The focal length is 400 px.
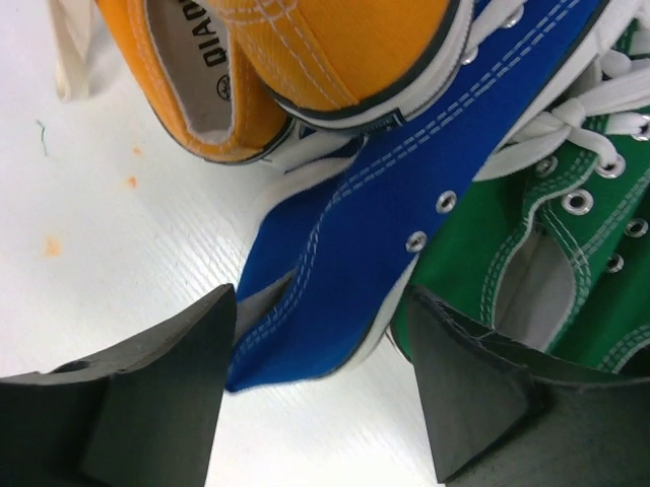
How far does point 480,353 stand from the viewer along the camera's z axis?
3.26 inches

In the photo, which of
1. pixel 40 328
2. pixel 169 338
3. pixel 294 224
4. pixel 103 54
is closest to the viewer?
pixel 169 338

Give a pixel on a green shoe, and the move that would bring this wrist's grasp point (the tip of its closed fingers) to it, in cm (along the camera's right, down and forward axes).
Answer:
(548, 245), offset (8.9, -1.7, 0.4)

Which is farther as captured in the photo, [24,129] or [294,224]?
[24,129]

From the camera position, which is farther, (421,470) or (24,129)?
(421,470)

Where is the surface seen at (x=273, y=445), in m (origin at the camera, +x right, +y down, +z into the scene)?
(-0.030, 0.119, 0.232)

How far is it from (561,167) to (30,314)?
0.864 feet

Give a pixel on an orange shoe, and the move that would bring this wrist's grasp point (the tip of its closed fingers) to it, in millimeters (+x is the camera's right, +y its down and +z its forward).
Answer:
(335, 52), offset (4, -63, -55)

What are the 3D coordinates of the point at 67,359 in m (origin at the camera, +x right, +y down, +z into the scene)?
(-0.144, 0.064, 0.219)

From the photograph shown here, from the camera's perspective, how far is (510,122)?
123 millimetres

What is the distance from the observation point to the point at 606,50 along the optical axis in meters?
0.127

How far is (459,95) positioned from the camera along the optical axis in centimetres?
11.7

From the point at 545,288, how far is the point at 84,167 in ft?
0.711

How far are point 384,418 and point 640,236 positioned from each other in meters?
0.156

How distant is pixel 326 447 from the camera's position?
0.233 m

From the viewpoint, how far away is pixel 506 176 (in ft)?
0.522

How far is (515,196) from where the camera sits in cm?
15.9

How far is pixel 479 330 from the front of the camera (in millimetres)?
98
